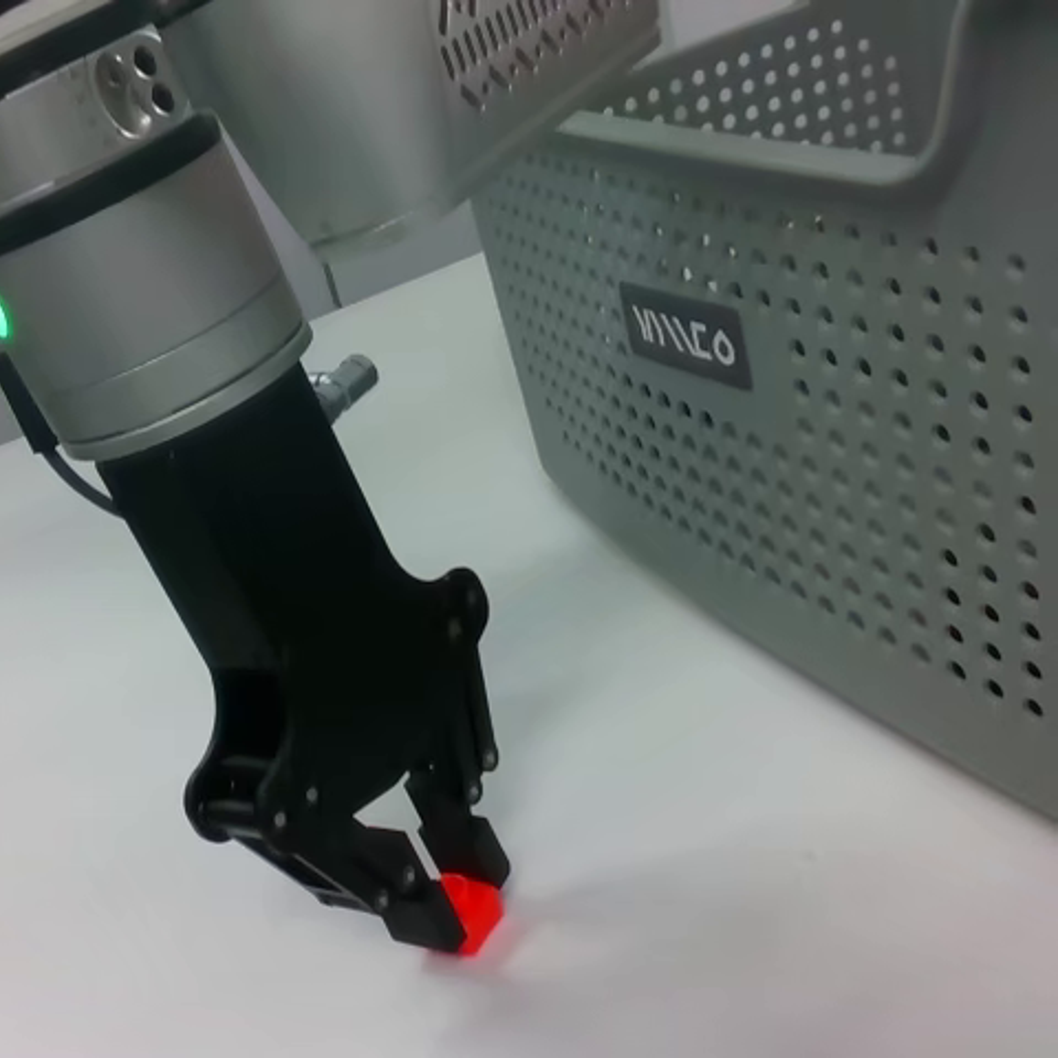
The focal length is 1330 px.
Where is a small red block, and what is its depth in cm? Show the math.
Position in the image: (477, 902)
Endpoints: (468, 878), (484, 942)
Size in the image = √((484 - 468)² + (942 - 878)²) = 66 px
Actual size ≈ 1.6 cm
Depth = focal length × actual size / size in the image = 1330 × 1.6 / 66 = 32.2 cm
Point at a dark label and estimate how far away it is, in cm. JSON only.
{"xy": [693, 336], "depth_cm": 34.6}
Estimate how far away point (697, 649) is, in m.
0.41
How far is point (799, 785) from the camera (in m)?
0.34
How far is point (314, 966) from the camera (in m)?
0.34
